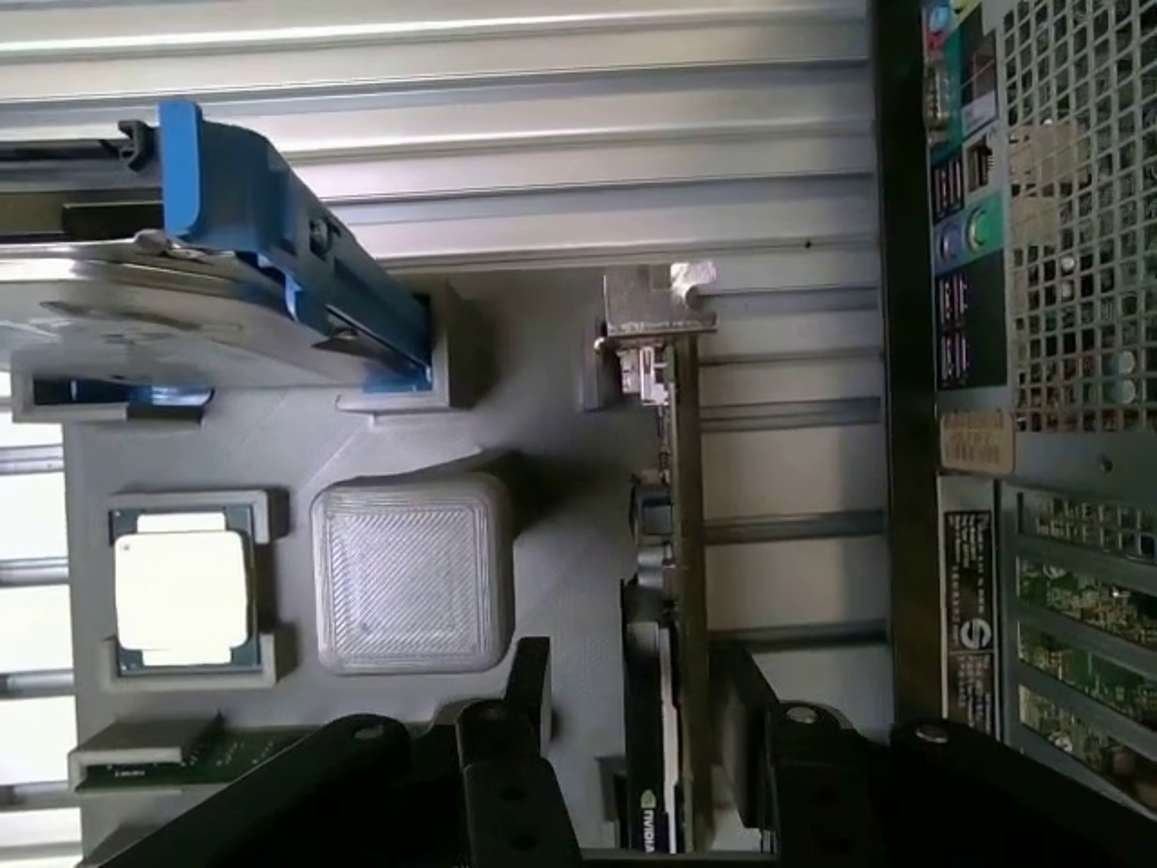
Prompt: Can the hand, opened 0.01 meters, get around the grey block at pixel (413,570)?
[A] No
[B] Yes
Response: A

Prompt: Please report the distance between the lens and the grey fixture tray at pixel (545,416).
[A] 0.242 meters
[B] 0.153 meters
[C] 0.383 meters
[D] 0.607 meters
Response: A

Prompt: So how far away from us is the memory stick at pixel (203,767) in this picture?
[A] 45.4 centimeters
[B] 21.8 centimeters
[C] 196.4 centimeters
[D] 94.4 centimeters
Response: B

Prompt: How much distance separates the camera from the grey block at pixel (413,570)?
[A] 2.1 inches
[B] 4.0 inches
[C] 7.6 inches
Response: B

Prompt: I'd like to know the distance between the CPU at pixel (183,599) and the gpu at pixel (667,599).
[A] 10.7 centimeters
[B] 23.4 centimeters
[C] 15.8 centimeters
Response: C

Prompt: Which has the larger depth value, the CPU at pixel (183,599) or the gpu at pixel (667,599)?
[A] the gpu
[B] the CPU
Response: B

